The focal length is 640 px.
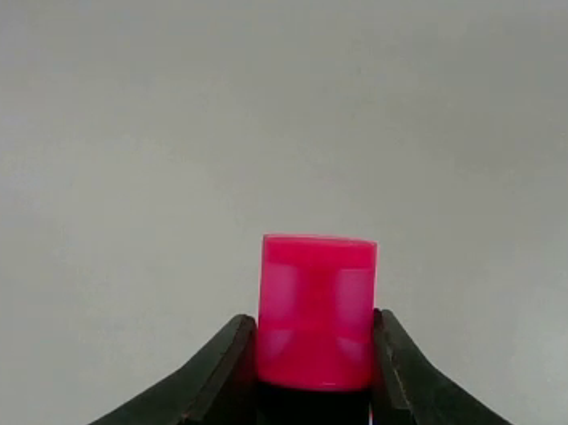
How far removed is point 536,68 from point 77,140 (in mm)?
301

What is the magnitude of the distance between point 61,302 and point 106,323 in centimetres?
3.7

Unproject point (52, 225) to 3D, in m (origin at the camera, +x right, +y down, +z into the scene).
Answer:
(-0.151, 0.009, 0.430)

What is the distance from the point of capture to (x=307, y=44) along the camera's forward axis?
0.413 metres

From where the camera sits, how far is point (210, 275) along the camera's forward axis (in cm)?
37.9

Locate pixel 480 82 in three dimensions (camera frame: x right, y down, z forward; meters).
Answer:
(0.114, -0.075, 0.364)

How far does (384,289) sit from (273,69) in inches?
6.47

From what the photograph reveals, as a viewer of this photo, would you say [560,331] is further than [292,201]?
No

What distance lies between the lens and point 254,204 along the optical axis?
385 millimetres

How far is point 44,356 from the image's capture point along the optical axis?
39.7cm

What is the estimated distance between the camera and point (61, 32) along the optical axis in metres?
0.490

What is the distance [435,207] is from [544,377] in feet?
0.349

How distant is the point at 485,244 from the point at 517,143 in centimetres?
6.1

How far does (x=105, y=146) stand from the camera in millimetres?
438

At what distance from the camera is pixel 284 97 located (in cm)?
40.5

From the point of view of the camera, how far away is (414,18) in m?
0.394

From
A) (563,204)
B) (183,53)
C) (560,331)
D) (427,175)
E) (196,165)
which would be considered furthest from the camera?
(183,53)

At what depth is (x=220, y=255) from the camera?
38.1 cm

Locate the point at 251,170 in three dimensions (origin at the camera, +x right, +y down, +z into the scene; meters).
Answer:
(-0.019, -0.025, 0.394)

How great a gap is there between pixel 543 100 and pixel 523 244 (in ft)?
0.280

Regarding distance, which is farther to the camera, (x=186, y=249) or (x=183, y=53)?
(x=183, y=53)

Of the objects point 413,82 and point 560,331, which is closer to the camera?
point 560,331

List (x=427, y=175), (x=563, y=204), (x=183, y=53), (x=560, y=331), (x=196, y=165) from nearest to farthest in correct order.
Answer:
(x=560, y=331) → (x=563, y=204) → (x=427, y=175) → (x=196, y=165) → (x=183, y=53)
